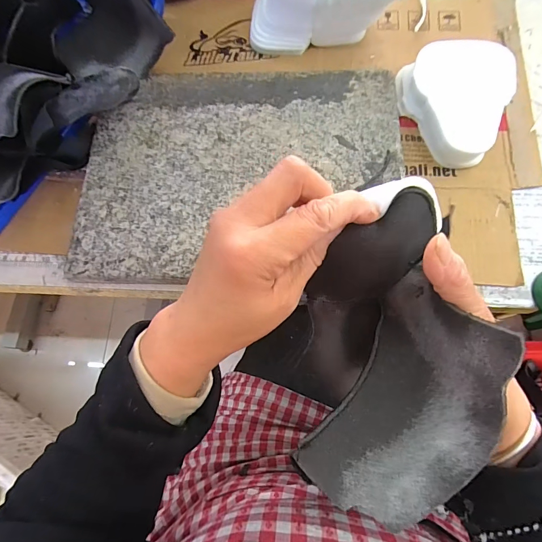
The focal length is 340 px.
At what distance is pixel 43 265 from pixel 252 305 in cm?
36.6

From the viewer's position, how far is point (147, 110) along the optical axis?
1.519 ft

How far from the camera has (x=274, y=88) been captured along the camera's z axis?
462 mm

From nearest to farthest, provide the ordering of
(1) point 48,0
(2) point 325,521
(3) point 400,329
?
1. (2) point 325,521
2. (3) point 400,329
3. (1) point 48,0

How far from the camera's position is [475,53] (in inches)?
17.11

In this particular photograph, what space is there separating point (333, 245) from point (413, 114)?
1.109 feet

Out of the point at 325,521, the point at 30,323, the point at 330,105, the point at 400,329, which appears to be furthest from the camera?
the point at 30,323

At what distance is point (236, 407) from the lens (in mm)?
442

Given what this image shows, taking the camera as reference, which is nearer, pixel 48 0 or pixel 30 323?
pixel 48 0

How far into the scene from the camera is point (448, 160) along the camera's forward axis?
424 millimetres

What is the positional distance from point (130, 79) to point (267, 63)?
0.677ft

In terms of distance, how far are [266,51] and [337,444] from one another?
53.2cm

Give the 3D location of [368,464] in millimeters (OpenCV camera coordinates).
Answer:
(60, 120, 212)

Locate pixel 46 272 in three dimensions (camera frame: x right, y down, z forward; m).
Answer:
(-0.280, 0.002, 0.427)

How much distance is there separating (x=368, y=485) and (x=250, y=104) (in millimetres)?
440

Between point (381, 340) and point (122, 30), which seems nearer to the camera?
point (381, 340)

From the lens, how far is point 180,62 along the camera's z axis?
51.7cm

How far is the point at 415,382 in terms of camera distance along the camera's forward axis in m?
0.234

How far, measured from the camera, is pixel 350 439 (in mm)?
221

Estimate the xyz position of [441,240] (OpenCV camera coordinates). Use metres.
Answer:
(0.093, -0.017, 0.187)

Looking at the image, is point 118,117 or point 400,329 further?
point 118,117

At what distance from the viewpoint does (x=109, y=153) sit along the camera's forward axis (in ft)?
1.458

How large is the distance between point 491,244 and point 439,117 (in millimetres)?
163
